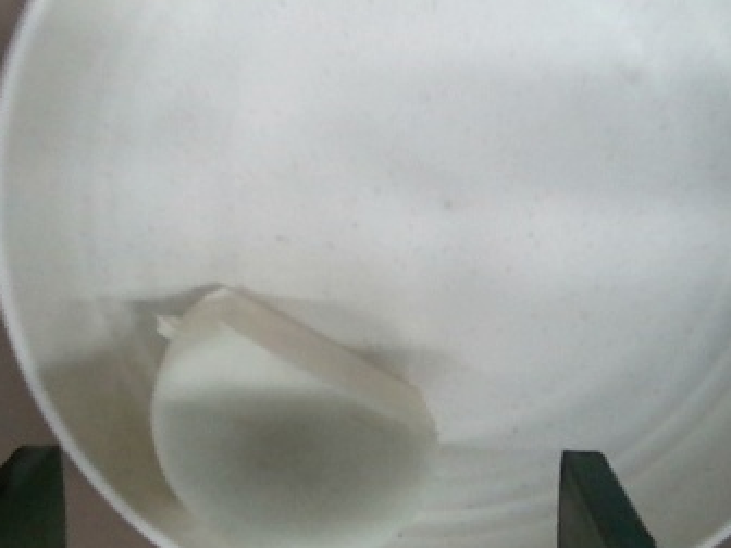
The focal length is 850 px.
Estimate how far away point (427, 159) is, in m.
0.198
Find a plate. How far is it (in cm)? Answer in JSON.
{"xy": [531, 88], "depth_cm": 19.6}
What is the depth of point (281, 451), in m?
0.189
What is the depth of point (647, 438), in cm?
21.3
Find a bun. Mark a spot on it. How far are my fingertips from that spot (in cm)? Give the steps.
Where the fingertips would meet: pixel (310, 499), depth ~ 16.4 cm
Bun: pixel (286, 446), depth ~ 18.9 cm
Forward = object depth - fingertip depth = 18.9 - 16.4 = 2.5 cm
Right of the fingertips ~ -0.7 cm
Down from the fingertips ~ -0.3 cm
Distance = sqrt(forward**2 + right**2 + down**2) = sqrt(2.5**2 + (-0.7)**2 + (-0.3)**2) = 2.6 cm
